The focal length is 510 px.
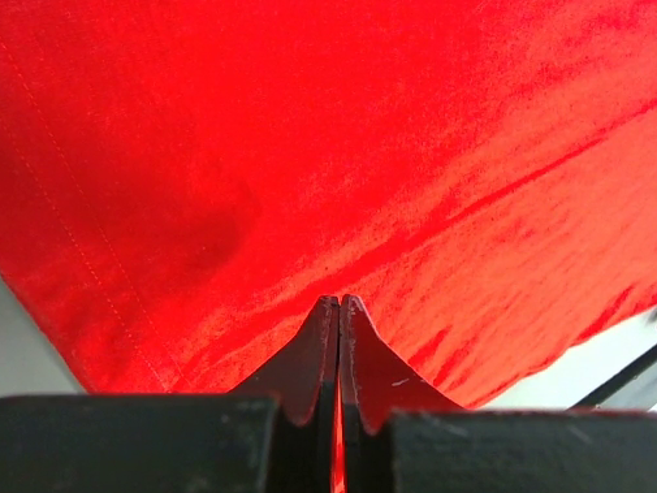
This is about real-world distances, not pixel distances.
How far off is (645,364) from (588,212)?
332mm

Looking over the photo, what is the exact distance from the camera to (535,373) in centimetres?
33.0

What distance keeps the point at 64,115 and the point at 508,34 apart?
13.0 cm

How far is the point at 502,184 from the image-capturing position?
201 mm

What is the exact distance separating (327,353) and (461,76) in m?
0.104

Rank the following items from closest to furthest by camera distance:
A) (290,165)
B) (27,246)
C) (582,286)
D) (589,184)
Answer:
(27,246)
(290,165)
(589,184)
(582,286)

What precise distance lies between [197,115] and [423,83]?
70mm

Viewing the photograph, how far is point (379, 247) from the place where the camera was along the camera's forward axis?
0.185 meters

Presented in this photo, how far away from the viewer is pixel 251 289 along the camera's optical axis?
16.4 cm

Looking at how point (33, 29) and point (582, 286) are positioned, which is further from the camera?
point (582, 286)

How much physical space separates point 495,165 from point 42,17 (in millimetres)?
153

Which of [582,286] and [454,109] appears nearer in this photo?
[454,109]

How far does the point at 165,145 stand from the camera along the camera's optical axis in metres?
0.123

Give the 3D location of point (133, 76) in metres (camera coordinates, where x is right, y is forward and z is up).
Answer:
(-0.043, 0.111, 0.037)

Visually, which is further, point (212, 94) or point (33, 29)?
point (212, 94)

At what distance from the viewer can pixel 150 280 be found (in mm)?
142

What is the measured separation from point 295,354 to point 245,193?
0.192ft

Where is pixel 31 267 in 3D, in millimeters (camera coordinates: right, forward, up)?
(-72, 123, -5)

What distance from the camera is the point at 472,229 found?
8.28 inches

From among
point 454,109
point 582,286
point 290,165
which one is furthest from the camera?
point 582,286

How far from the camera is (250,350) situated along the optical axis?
0.590 ft

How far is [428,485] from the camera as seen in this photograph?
1.21 inches

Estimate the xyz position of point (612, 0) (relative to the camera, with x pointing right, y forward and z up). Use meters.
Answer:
(0.100, 0.175, 0.086)
